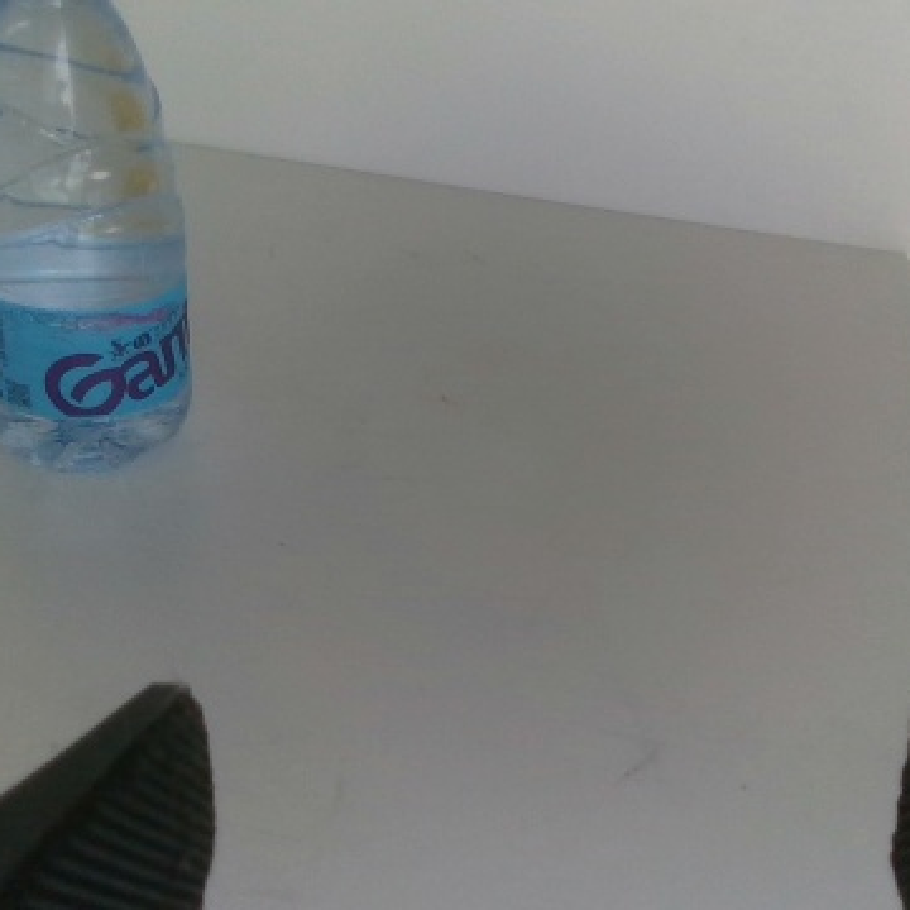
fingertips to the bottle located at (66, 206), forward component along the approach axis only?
8.7in more.
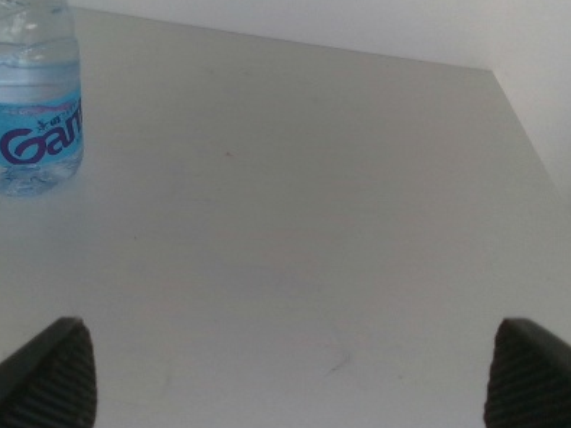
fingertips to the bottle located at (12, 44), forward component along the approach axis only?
8.7in more.
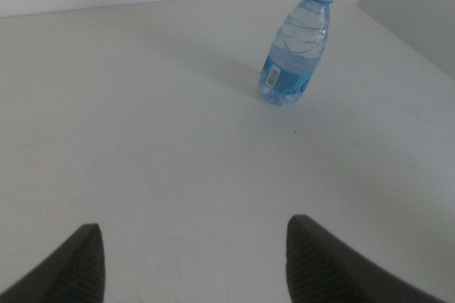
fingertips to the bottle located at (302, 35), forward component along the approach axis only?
15.1in more.
